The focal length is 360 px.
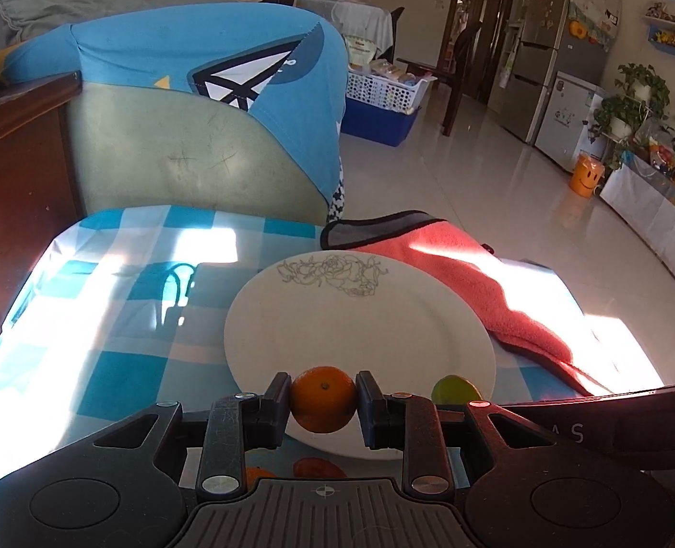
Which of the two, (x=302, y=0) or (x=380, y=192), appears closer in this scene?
(x=380, y=192)

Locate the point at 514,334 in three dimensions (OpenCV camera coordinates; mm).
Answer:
(153, 50, 279)

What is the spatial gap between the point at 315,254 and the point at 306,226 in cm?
7.5

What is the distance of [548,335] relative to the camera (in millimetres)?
266

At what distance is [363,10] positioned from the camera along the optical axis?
1872 millimetres

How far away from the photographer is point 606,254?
134.1 cm

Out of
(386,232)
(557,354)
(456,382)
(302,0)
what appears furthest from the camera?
(302,0)

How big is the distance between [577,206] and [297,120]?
6.617ft

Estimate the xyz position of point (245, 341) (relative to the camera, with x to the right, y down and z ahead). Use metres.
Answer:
(-0.063, 0.046, 0.239)

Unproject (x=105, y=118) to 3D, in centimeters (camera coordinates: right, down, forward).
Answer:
(-25.2, -17.5, 30.6)

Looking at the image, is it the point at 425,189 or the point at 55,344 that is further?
the point at 425,189

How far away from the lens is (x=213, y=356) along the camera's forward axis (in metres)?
0.24

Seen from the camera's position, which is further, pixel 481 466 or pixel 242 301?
pixel 242 301

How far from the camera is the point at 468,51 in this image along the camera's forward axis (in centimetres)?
184.5

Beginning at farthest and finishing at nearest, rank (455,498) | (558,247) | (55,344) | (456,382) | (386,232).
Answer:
1. (558,247)
2. (386,232)
3. (55,344)
4. (456,382)
5. (455,498)

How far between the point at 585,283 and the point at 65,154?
1.46m

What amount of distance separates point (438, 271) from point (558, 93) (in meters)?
2.91

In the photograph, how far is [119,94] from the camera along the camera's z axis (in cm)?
29.2

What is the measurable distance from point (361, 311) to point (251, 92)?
23.3 centimetres

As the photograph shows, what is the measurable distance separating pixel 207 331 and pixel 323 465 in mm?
136

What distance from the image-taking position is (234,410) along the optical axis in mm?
90

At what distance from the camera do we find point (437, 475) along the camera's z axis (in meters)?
0.06

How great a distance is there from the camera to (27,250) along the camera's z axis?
0.26 m
